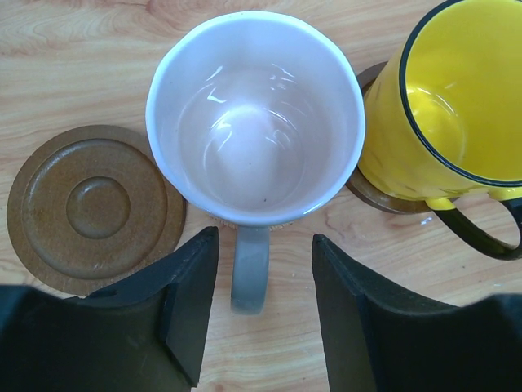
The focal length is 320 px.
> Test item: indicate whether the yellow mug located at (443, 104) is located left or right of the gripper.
Right
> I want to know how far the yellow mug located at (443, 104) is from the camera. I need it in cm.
21.1 centimeters
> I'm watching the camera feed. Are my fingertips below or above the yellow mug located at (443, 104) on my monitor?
Below
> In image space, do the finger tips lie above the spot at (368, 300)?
Yes
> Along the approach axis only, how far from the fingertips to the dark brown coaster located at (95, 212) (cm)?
4.1 centimeters
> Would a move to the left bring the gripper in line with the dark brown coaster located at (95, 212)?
Yes
